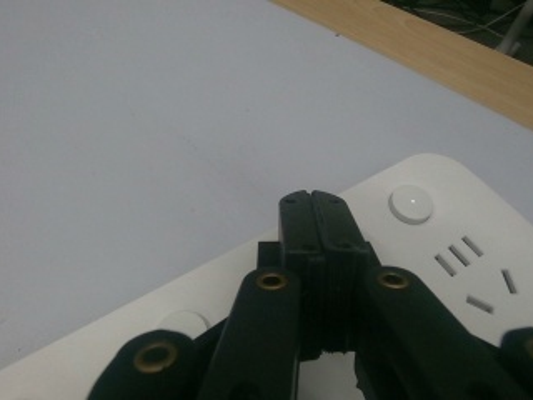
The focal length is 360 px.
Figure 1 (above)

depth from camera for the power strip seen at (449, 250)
11.4 cm
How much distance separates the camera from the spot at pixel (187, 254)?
13.8 cm
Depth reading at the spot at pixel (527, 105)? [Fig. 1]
23.4 cm
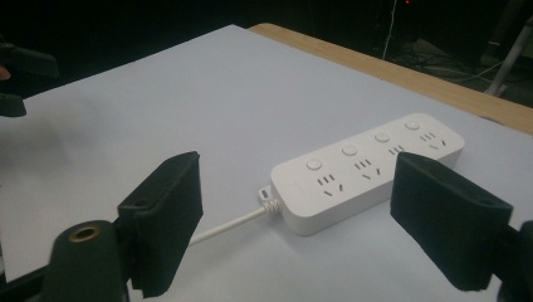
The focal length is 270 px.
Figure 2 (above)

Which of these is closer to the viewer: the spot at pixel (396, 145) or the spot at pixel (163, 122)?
the spot at pixel (396, 145)
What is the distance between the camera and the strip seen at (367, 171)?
25.3 cm
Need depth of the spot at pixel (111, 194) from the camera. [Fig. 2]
29.9 cm
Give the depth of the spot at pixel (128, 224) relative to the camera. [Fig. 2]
6.5 cm
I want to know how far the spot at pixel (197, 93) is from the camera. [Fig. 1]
18.8 cm
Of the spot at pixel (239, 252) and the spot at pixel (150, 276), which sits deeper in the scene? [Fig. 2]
the spot at pixel (239, 252)
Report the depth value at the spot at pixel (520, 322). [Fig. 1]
10.3 cm
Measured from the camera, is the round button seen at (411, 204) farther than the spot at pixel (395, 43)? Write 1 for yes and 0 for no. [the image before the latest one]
0
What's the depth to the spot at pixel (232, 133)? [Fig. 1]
17.4 cm
